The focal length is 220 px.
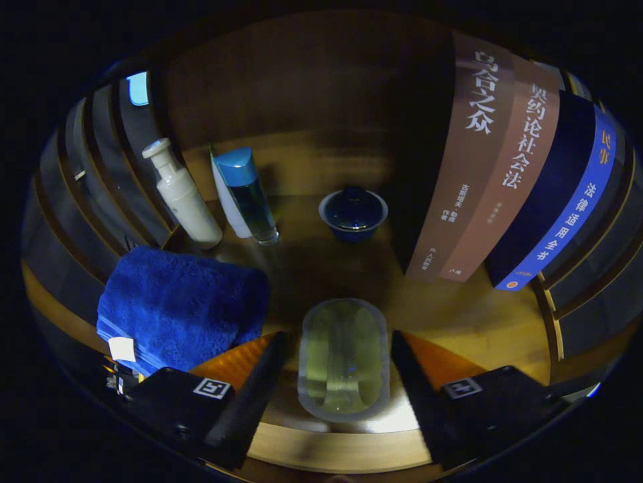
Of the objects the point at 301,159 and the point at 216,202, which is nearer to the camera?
the point at 301,159

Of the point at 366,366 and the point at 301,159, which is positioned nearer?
the point at 366,366

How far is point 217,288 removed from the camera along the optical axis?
168 millimetres

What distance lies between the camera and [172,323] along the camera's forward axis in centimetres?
14.4

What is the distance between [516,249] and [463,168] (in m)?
0.132

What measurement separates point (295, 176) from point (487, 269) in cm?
30.3

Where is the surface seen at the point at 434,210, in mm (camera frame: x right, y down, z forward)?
(81, -26, 143)

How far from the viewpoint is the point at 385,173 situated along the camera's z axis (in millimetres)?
286

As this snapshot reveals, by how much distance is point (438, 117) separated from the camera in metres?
0.108

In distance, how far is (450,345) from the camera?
16.0 centimetres

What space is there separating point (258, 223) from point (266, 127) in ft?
0.491

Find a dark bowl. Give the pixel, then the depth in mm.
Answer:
(353, 213), 230 mm

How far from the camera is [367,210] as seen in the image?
0.231 m

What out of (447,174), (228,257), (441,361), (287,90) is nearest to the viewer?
(441,361)

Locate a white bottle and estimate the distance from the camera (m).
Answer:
(183, 194), 0.216 m

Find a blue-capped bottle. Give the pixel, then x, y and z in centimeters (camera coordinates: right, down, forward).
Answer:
(246, 194), at (-7.6, -5.4, 20.8)

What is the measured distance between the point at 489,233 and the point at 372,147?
189 millimetres

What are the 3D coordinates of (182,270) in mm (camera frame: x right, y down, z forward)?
(-135, 30, 179)

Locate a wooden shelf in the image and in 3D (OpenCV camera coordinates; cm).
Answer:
(477, 315), at (16.2, 8.8, 17.4)

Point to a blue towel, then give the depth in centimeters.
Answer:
[183,308], 15.4 centimeters

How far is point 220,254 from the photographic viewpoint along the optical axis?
0.917 ft

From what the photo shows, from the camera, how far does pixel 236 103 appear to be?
8.64 inches
